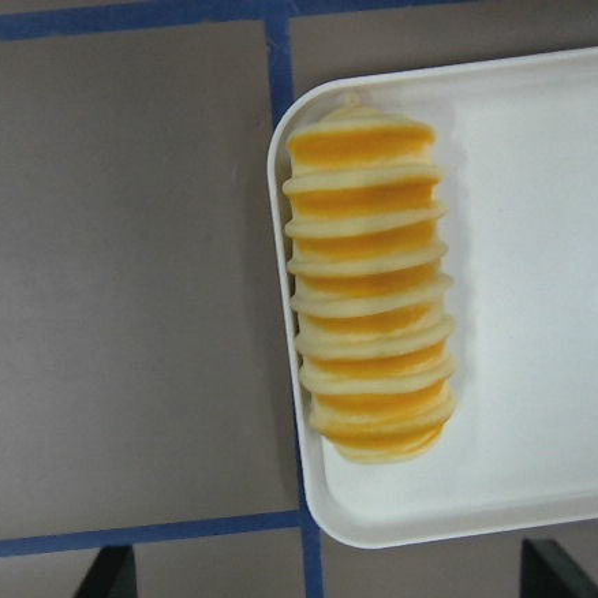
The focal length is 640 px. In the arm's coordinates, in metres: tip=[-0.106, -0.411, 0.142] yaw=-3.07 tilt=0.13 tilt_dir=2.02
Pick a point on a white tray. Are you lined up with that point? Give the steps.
White tray: pixel (572, 153)
Going straight down, the gripper lands at: (289, 387)
Error right in the image ≈ 0.127 m
Error up in the image ≈ 0.101 m
Image right, in the arm's axes = (cos(yaw), sin(yaw)) = (cos(-3.07), sin(-3.07)) = (-0.997, -0.072)
Image up, in the arm's axes = (-sin(yaw), cos(yaw)) = (0.072, -0.997)
Move = error right × image right + error up × image up = 0.127 × (-0.997, -0.072) + 0.101 × (0.072, -0.997) = (-0.119, -0.110) m
Goal = tip + move = (-0.106, -0.411) + (-0.119, -0.110) = (-0.225, -0.521) m
Length of the move = √((-0.119)² + (-0.110)²) = 0.162 m
Lined up (within 0.02 m)? 0.162 ≥ 0.02, so no
